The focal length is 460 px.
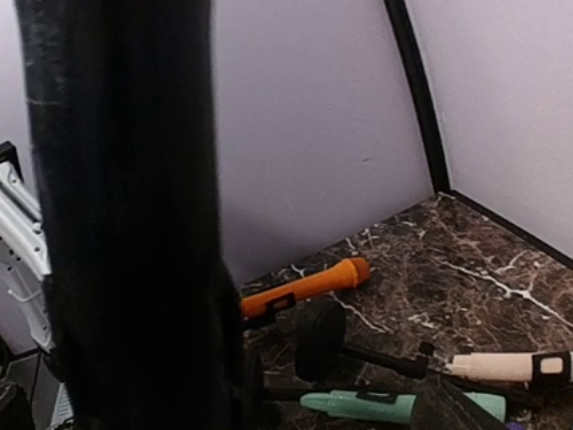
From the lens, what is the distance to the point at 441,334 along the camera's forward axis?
0.600 meters

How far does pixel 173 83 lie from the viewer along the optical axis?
68 mm

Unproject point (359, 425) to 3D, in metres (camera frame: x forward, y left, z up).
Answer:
(0.514, -0.093, -0.253)

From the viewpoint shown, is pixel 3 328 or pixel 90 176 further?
pixel 3 328

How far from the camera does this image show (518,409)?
1.469 ft

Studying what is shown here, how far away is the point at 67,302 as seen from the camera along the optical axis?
80mm

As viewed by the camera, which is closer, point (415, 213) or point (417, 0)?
point (417, 0)

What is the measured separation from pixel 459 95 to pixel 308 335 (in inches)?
20.13

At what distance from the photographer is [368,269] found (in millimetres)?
781

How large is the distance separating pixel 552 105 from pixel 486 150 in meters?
0.211

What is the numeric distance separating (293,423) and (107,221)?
544 mm

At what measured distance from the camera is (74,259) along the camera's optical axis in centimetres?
7.6

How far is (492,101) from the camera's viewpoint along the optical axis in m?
0.688

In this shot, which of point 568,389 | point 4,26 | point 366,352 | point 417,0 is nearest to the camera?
point 568,389

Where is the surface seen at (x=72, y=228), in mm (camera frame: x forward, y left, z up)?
(74, 37, -3)

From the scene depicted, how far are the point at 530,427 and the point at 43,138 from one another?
21.07 inches

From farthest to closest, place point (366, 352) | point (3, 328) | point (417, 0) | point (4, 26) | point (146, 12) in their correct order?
point (3, 328)
point (417, 0)
point (4, 26)
point (366, 352)
point (146, 12)

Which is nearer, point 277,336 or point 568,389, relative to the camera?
point 568,389

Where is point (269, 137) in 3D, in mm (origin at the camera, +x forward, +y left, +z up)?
(837, 30, 143)

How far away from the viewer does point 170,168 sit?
73mm

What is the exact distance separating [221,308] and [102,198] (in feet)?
0.116

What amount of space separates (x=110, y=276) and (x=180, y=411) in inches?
1.36

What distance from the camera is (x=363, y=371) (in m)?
0.589
